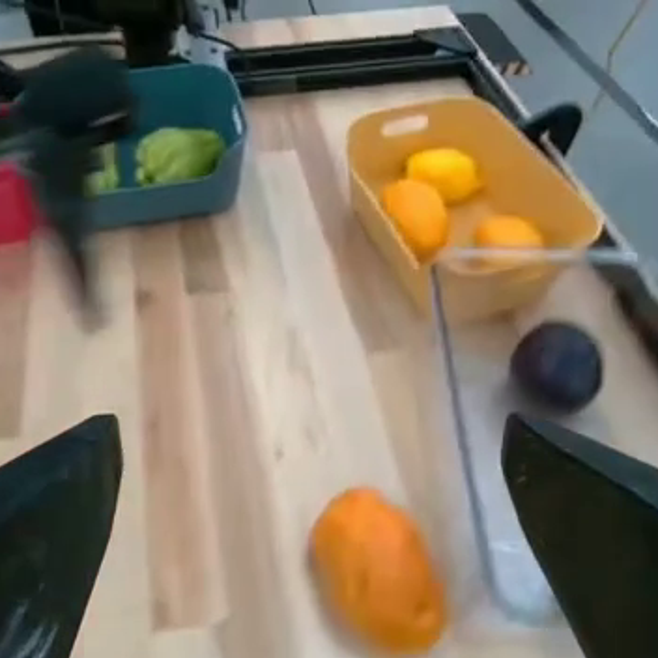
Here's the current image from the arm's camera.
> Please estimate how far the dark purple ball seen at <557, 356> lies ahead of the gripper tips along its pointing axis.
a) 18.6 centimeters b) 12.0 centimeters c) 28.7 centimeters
c)
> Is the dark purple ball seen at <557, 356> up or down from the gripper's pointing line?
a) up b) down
b)
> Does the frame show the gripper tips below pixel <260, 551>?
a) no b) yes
a)
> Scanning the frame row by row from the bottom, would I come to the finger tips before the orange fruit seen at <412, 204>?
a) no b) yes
b)
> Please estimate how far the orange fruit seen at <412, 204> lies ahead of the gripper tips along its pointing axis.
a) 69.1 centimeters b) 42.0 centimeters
b)
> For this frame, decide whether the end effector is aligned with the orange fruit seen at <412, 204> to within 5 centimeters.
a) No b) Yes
a)
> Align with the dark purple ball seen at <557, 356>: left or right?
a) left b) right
b)
